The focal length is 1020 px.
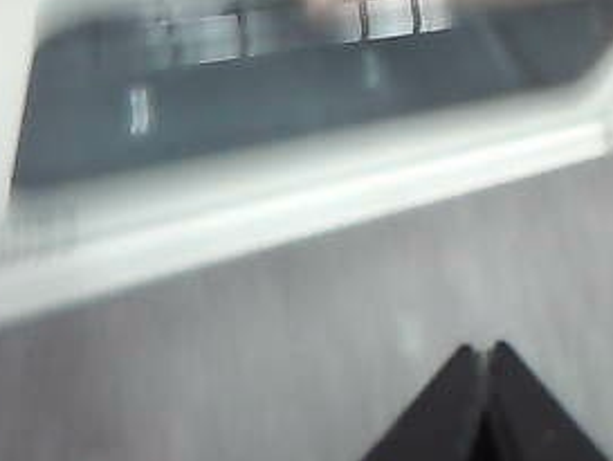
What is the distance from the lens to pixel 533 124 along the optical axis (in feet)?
1.36

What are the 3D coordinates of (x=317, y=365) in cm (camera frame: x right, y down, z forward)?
(0.5, 5.0, 39.4)

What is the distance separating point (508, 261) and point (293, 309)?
104 millimetres

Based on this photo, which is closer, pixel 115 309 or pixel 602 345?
pixel 115 309

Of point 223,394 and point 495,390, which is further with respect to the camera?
point 223,394

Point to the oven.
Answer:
[337,34]

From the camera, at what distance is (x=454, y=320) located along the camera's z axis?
0.42 meters

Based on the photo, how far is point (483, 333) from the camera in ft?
1.39

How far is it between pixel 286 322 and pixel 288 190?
0.06 meters

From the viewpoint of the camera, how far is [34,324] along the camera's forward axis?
0.37m

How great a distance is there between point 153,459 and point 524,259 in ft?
0.59

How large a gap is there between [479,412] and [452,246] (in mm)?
341

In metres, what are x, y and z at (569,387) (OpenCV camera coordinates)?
(0.108, 0.066, 0.420)

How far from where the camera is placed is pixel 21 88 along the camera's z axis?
25.5 centimetres

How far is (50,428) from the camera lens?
1.167 ft

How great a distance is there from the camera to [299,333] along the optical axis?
1.308ft

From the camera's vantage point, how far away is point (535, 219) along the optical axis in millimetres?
464

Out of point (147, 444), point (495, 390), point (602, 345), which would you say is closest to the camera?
point (495, 390)
